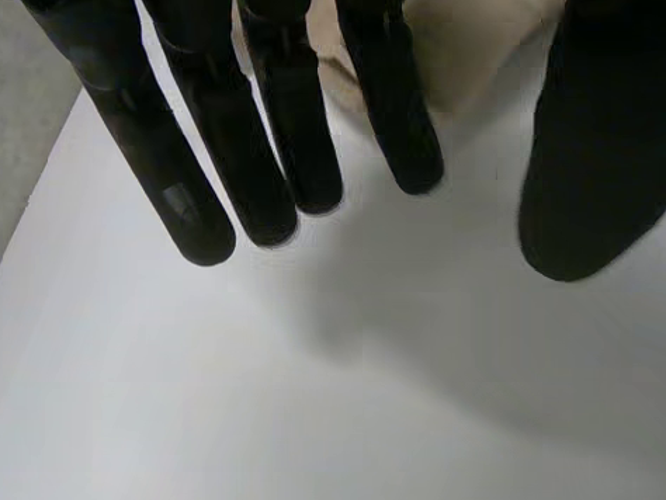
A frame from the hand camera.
[INFO] range to the surface at (179, 468): 214mm.
[INFO] line length the surface at (48, 68) to the surface at (330, 341): 484mm.
[INFO] farther from viewpoint the surface at (103, 350) vs the surface at (330, 341): The surface at (103, 350).
[INFO] distance between the surface at (179, 468) and the surface at (103, 350): 110mm.
[INFO] distance from camera to the surface at (513, 360): 139mm.
[INFO] the surface at (472, 455) compared to the surface at (48, 68), nearer: The surface at (472, 455).
[INFO] estimated depth of the surface at (502, 319): 146mm.
